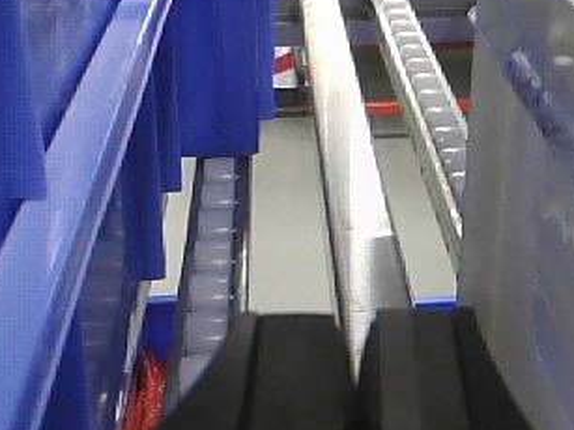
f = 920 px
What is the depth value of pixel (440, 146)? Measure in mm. about 670 millimetres
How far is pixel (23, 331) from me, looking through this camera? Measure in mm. about 220 millimetres
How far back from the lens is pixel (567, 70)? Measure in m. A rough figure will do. about 0.25 metres
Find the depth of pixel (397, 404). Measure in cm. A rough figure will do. about 9 centimetres
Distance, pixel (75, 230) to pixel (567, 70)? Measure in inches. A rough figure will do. about 6 inches
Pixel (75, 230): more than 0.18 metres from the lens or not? yes
